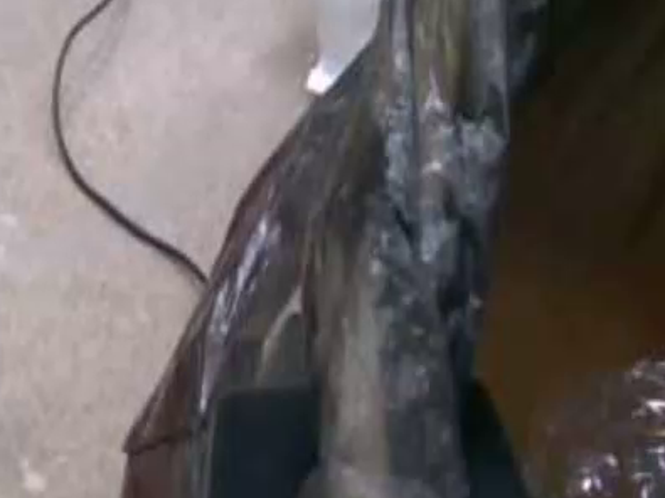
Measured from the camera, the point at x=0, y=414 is 0.682 m away.
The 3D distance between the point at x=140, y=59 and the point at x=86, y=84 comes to 0.071 m.
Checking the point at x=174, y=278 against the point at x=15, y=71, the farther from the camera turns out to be the point at x=15, y=71.
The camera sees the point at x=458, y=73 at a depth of 0.137 m.
